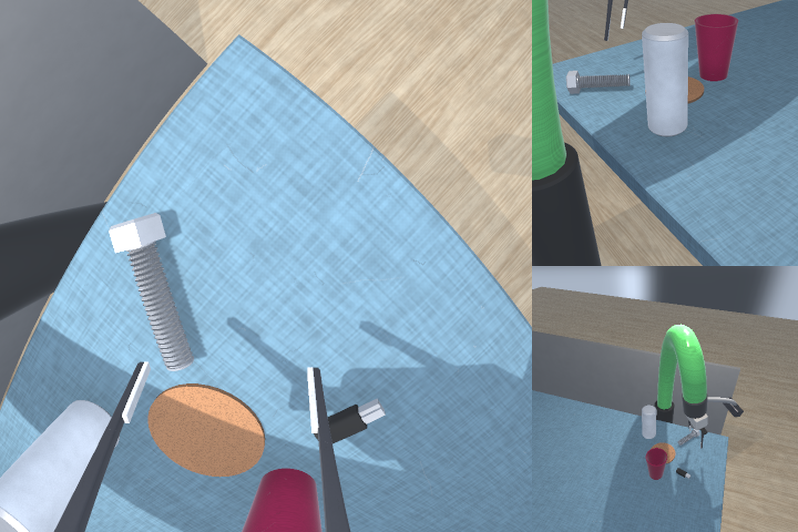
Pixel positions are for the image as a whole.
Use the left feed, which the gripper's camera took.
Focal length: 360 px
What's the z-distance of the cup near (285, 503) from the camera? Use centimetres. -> 21.7 cm.
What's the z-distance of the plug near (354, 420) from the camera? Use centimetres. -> 22.2 cm.
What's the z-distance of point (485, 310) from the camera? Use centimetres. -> 20.6 cm.
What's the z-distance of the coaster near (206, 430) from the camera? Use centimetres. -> 25.2 cm.
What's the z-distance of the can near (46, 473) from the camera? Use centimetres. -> 18.3 cm.
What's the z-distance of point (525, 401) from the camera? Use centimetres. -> 21.8 cm.
